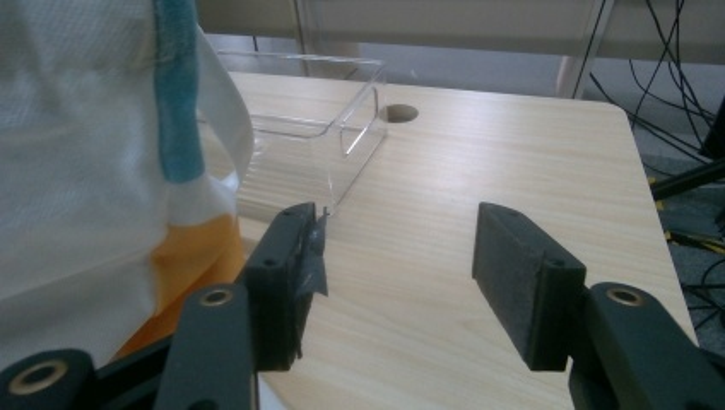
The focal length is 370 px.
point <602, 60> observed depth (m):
1.82
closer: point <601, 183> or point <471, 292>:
point <471, 292>
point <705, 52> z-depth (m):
1.20
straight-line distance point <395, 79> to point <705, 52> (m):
1.31
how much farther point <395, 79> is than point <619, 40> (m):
0.84
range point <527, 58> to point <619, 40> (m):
0.96
